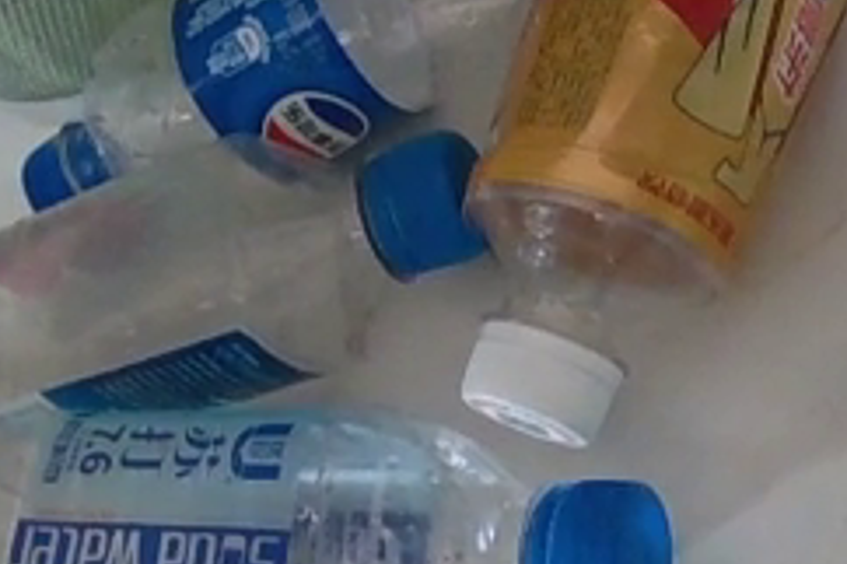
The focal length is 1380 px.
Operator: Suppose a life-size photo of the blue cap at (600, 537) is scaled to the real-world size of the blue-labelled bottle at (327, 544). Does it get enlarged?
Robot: yes
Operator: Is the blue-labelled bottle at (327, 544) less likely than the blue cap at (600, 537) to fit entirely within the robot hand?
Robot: yes
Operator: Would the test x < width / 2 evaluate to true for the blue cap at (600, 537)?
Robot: no
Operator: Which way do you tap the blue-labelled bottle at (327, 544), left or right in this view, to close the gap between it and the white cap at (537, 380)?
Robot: right
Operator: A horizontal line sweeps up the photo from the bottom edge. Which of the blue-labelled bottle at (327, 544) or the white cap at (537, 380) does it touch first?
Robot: the blue-labelled bottle
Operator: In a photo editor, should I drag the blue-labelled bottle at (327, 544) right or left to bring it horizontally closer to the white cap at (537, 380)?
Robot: right
